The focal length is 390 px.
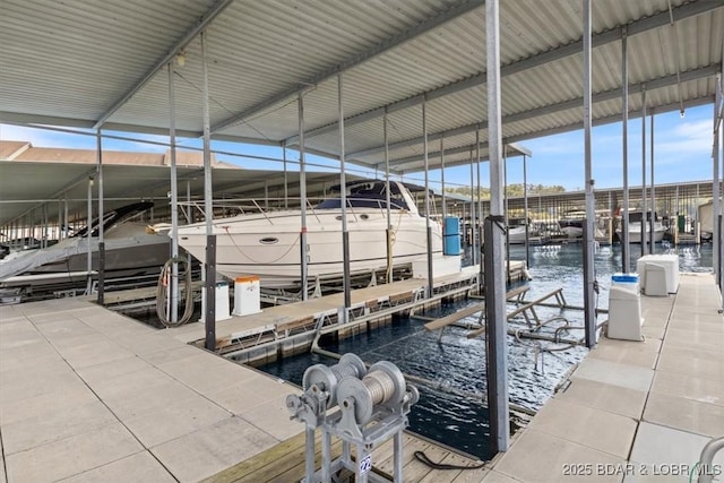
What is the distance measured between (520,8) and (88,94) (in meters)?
7.00

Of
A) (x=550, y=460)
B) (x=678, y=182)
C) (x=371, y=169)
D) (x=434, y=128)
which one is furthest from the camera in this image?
(x=678, y=182)

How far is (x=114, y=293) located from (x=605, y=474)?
9.55 m

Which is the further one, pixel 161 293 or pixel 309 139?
pixel 309 139

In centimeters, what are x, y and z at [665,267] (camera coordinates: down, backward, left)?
(47, -694, -544)

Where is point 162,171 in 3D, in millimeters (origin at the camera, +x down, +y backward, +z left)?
(-1609, -8891, 4582)

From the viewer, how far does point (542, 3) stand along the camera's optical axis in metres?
4.83

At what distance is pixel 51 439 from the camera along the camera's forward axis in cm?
249

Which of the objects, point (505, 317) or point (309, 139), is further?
point (309, 139)

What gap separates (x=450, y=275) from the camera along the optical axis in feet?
36.1

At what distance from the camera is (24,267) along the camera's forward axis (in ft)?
28.4

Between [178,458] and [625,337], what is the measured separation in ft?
14.7

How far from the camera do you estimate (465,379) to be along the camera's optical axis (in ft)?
16.3

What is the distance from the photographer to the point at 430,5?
4766 millimetres

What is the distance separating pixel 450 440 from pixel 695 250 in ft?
89.9

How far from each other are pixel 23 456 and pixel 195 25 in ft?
15.4

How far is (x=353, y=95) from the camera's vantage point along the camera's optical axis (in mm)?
7668

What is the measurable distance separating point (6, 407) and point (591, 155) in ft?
19.3

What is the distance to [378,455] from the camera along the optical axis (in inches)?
87.1

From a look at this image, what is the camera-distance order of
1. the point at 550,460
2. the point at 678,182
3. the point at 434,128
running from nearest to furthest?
1. the point at 550,460
2. the point at 434,128
3. the point at 678,182

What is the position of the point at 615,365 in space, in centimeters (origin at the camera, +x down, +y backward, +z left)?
(114, -354, -232)

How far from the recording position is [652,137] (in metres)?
8.65

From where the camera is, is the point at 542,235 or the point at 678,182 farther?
the point at 542,235
